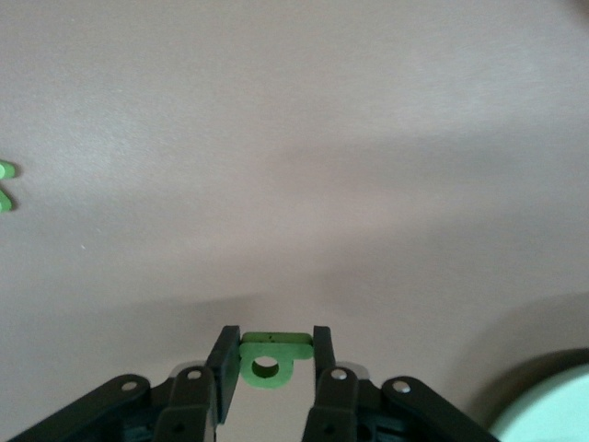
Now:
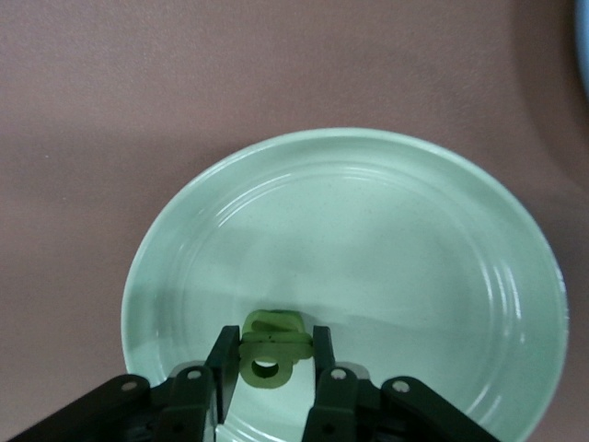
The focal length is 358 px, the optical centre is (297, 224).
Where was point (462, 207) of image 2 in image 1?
out of view
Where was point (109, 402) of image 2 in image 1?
on the gripper
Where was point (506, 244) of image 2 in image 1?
out of view
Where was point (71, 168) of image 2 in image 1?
hidden
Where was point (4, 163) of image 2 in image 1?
hidden
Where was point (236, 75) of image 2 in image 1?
[493, 335]
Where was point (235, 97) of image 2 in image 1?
[493, 347]
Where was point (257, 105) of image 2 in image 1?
[508, 347]
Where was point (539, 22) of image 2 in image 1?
out of view
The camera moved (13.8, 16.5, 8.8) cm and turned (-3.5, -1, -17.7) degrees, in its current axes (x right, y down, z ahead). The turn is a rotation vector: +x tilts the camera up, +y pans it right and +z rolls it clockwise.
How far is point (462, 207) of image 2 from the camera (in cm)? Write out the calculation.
In image 1: out of view, so can't triangulate
Depth ≈ 15.7 cm
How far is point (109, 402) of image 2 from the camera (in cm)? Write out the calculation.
In image 1: it moves with the camera, so can't triangulate
Depth ≈ 10.1 cm
